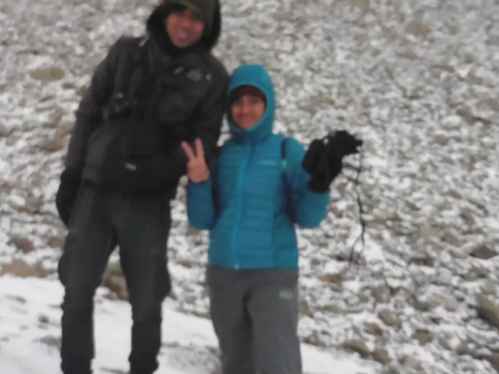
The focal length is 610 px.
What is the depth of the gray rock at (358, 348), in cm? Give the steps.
Opposite edges: (343, 341), (372, 354)
Physical size ≈ 29.9 cm
Size in the image = √((372 - 343)² + (354 - 341)²) = 32 px
Depth = focal length × physical size / size in the image = 610 × 29.9 / 32 = 570.0 cm
